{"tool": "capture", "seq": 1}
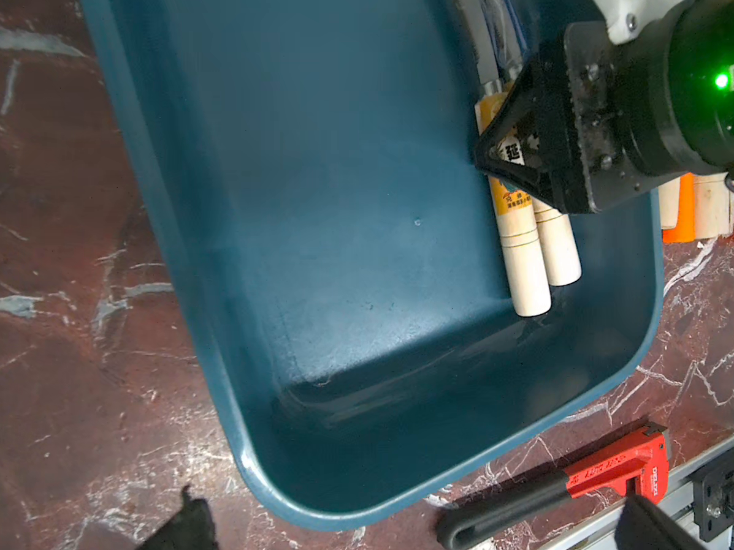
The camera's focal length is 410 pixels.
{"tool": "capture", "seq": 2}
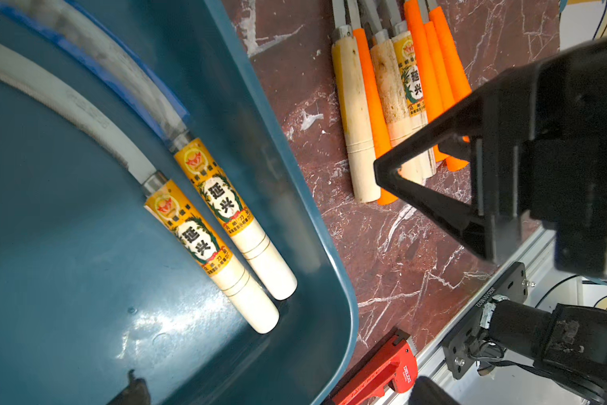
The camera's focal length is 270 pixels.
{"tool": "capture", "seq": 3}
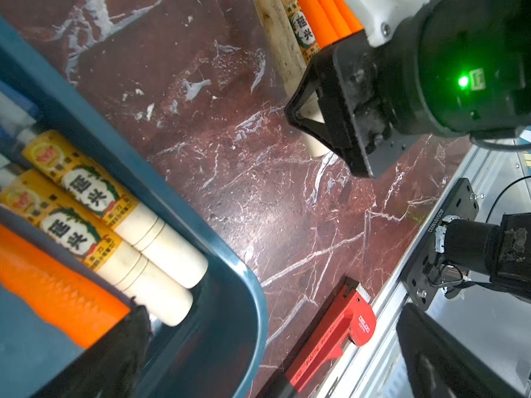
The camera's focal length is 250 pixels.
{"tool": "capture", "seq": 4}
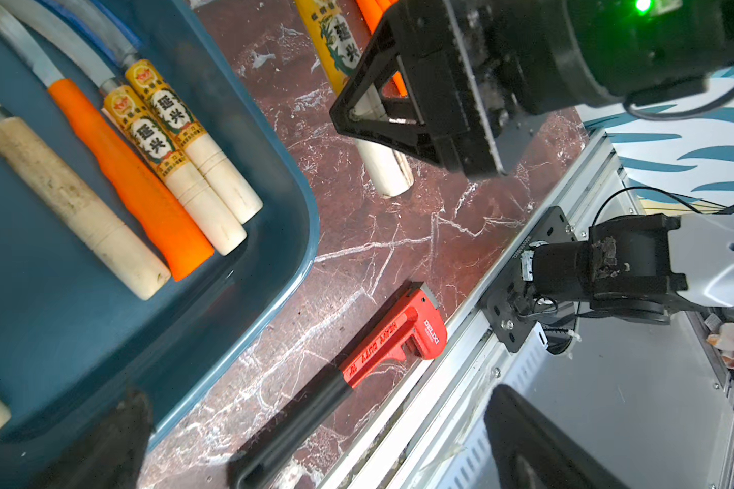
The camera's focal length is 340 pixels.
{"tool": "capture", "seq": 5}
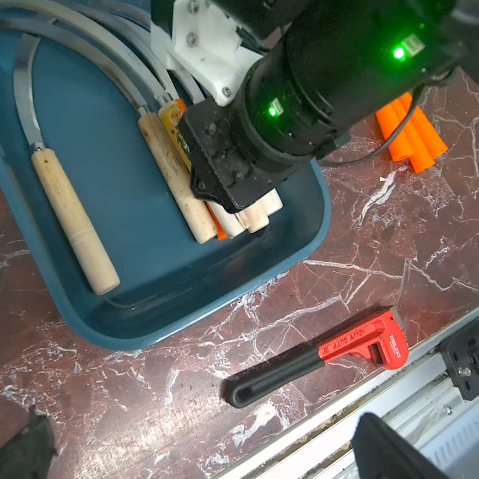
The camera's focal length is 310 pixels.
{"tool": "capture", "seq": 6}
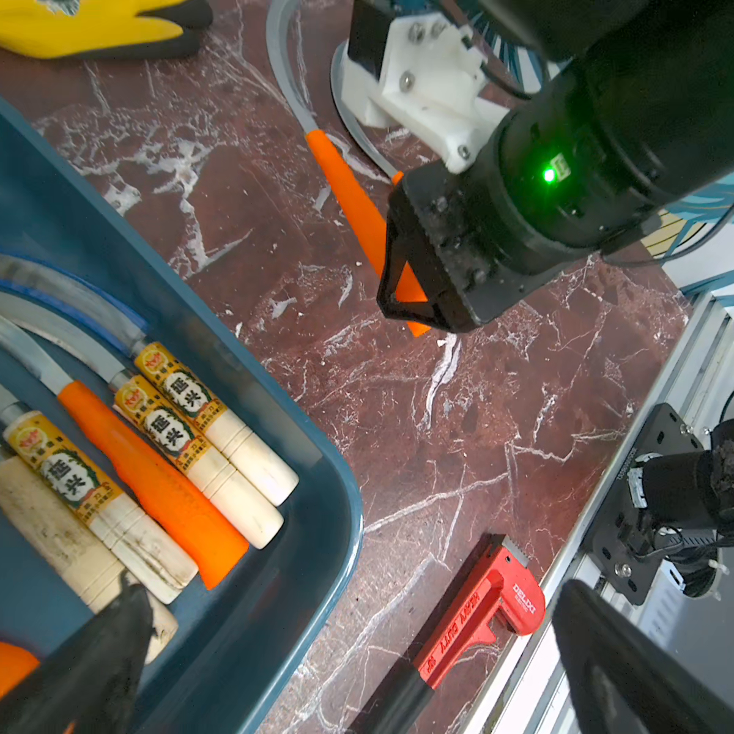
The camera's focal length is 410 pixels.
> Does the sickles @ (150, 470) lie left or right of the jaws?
Left.
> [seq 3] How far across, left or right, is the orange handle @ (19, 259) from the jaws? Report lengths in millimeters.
Left: 141 mm.
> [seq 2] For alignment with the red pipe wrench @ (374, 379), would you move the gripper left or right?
Right.
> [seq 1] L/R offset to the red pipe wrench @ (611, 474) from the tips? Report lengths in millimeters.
Right: 159 mm.
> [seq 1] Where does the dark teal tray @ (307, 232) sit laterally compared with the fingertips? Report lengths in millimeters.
Left: 57 mm.
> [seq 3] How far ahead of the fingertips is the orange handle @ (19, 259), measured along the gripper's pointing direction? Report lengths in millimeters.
42 mm.
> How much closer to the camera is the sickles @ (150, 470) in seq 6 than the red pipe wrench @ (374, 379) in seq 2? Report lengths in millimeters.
49 mm.
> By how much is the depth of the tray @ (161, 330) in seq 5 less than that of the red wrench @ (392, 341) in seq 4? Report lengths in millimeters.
86 mm.
